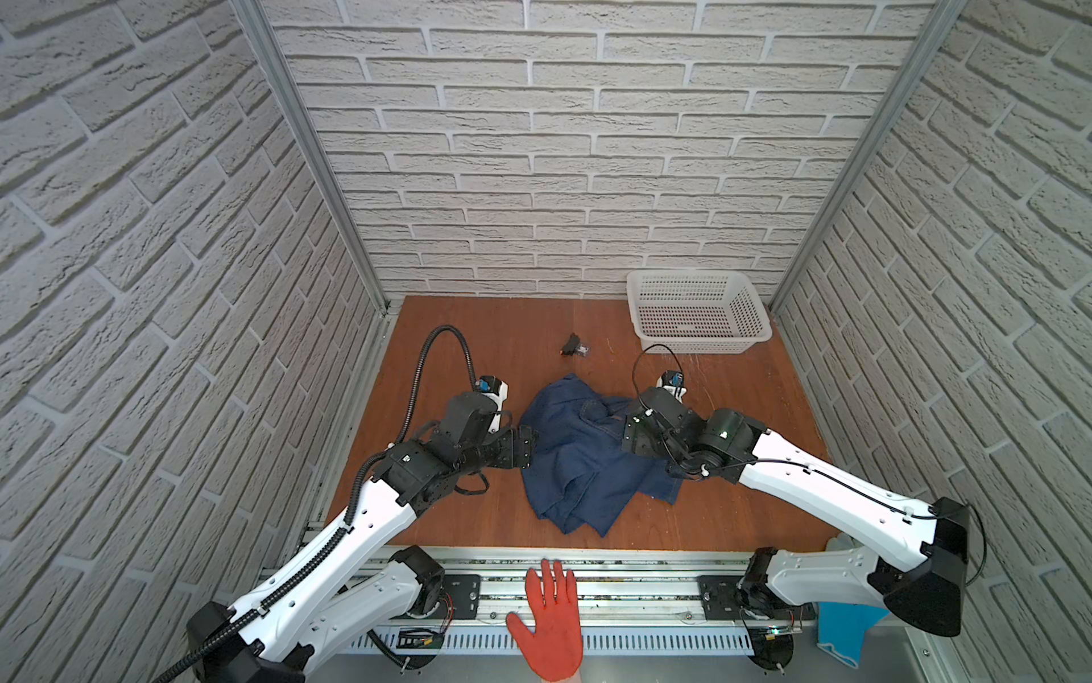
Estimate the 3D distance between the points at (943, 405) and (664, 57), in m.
0.814
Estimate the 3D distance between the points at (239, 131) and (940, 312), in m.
1.264
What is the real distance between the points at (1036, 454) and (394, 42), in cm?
123.0
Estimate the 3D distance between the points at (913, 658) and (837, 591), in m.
0.378
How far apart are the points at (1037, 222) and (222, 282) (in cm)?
122.6
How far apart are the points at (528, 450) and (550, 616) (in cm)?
31.4
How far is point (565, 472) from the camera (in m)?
0.821
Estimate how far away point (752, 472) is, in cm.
49.4
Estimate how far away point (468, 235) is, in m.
1.101
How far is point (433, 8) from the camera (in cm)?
73.0
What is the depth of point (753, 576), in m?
0.668
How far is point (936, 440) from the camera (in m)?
0.739
